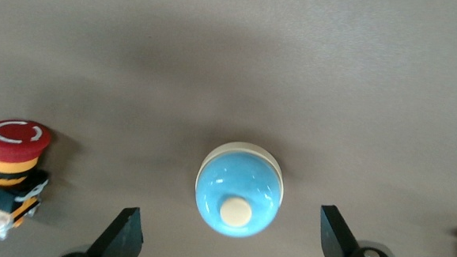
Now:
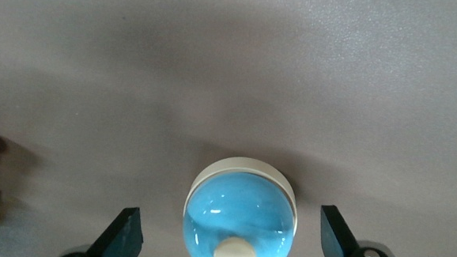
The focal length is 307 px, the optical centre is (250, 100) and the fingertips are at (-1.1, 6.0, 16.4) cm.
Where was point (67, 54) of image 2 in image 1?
[106, 64]
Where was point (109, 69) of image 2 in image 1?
[138, 75]
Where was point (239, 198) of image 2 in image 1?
[238, 171]
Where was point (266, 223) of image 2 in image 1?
[259, 188]
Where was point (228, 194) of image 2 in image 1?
[230, 168]
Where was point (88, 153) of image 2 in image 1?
[120, 141]
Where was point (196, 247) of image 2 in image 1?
[206, 209]
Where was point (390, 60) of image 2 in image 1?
[350, 66]
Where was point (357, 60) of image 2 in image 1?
[325, 66]
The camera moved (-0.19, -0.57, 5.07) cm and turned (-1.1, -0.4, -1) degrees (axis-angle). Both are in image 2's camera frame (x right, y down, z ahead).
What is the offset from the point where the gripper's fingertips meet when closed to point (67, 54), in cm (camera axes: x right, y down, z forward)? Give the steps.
Same point in image 1: (106, 64)
Lens distortion: small
Without the rotation = (106, 64) rotated by (1.1, 0.4, 1) degrees = (109, 56)
Shift in x = 109 - 67 = 42 px
Pixels from centre = 109 - 250 = -141 px
Depth = (focal length * move right - pixels from centre * move ahead) / shift = (307 * (-0.19) - (-141) * 5.07) / 42 = (-58.33 - (-714.87)) / 42 = 656.54 / 42 = 15.6 cm
Right of the camera = (x - centre x) * depth / focal length = (67 - 250) * 15.6 / 307 = -9.3 cm
Down from the camera = (y - centre y) * depth / focal length = (54 - 100) * 15.6 / 307 = -2.3 cm
Offset = (right, down, depth) - fingertips = (-9.3, -2.3, 15.6) - (-1.1, 6.0, 16.4) = (-8.2, -8.3, -0.8) cm
Would the fingertips close on that exact spot? no
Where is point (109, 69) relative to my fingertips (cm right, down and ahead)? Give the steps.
Same point in image 1: (138, 75)
Lens distortion: small
Without the rotation = (138, 75) rotated by (1.1, 0.4, 1) degrees = (141, 67)
Shift in x = 141 - 109 = 32 px
Pixels from centre = 141 - 250 = -109 px
Depth = (focal length * move right - pixels from centre * move ahead) / shift = (307 * (-0.19) - (-109) * 5.07) / 32 = (-58.33 - (-552.63)) / 32 = 494.3 / 32 = 15.4 cm
Right of the camera = (x - centre x) * depth / focal length = (109 - 250) * 15.4 / 307 = -7.1 cm
Down from the camera = (y - centre y) * depth / focal length = (69 - 100) * 15.4 / 307 = -1.6 cm
Offset = (right, down, depth) - fingertips = (-7.1, -1.6, 15.4) - (-1.1, 6.0, 16.4) = (-6.0, -7.6, -1.0) cm
Would the fingertips close on that exact spot? no
